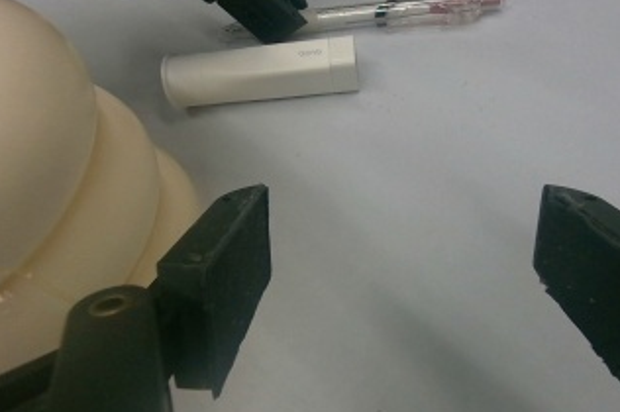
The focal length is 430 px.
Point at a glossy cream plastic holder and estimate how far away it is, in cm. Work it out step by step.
Pixel: (303, 67)
Edges: (162, 83), (356, 63)
Span in pixels = √((356 - 162)² + (83 - 63)²) = 195 px
Physical span ≈ 8.8 cm
Depth = focal length × physical span / span in pixels = 430 × 8.8 / 195 = 19.4 cm
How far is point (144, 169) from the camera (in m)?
0.129
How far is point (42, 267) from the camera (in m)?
0.099
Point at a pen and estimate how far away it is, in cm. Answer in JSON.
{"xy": [446, 8], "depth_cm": 21.5}
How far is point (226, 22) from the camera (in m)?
0.242
